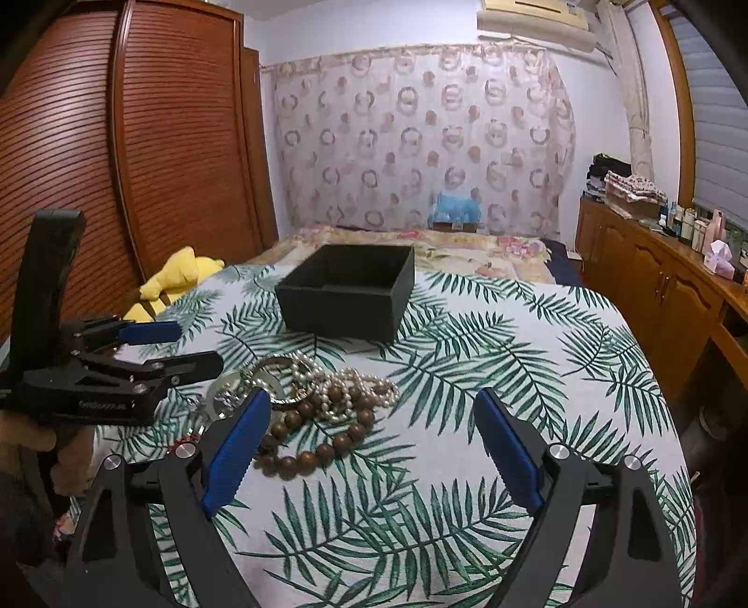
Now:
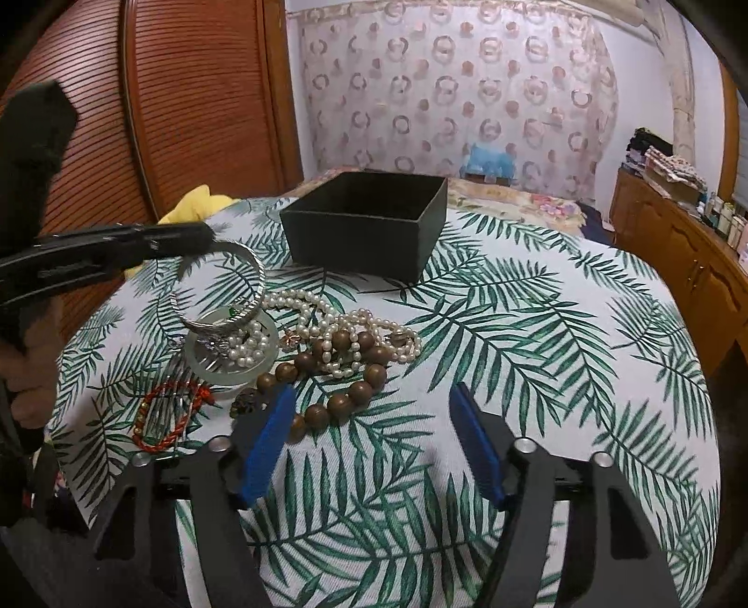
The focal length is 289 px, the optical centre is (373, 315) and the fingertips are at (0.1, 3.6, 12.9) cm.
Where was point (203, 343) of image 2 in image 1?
[220, 401]
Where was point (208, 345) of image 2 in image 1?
[225, 402]
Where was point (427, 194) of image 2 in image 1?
[397, 265]
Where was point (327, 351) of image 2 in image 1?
[325, 402]
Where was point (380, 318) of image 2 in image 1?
[364, 374]
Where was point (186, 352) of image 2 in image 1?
[206, 408]
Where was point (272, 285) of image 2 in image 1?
[271, 349]
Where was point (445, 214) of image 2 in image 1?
[413, 277]
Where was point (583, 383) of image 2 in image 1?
[536, 407]
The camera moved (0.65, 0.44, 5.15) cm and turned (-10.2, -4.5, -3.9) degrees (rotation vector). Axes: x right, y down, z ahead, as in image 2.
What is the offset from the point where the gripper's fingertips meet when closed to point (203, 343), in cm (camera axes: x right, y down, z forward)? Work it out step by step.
Match in image 1: (220, 401)
Lens distortion: large, but it has little effect on this depth
Corrected for the turn = (220, 401) rotated by (10.2, 4.5, 3.9) degrees = (249, 336)
Shift in x = 249 - 203 = 46 px
Pixels from centre = 249 - 373 = -124 px
Depth = (focal length × move right - pixels from centre × move ahead) / shift = (289 × 0.65 - (-124) × 5.15) / 46 = (187.85 - (-638.6)) / 46 = 826.45 / 46 = 18.0 cm
Right of the camera ≈ -12.2 cm
Down from the camera ≈ 2.0 cm
Offset = (right, down, depth) - fingertips = (-12.2, 2.0, 18.0) - (0.1, 3.6, 12.9) = (-12.3, -1.6, 5.1) cm
Would the fingertips close on that exact spot? no
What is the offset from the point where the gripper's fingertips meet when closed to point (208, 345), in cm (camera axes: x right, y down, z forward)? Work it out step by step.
Match in image 1: (225, 402)
Lens distortion: large, but it has little effect on this depth
Corrected for the turn = (225, 402) rotated by (10.2, 4.5, 3.9) degrees = (253, 337)
Shift in x = 253 - 208 = 45 px
Pixels from centre = 253 - 373 = -120 px
Depth = (focal length × move right - pixels from centre × move ahead) / shift = (289 × 0.65 - (-120) × 5.15) / 45 = (187.85 - (-618)) / 45 = 805.85 / 45 = 17.9 cm
Right of the camera ≈ -11.6 cm
Down from the camera ≈ 2.1 cm
Offset = (right, down, depth) - fingertips = (-11.6, 2.1, 17.9) - (0.1, 3.6, 12.9) = (-11.7, -1.5, 5.0) cm
Would the fingertips close on that exact spot? no
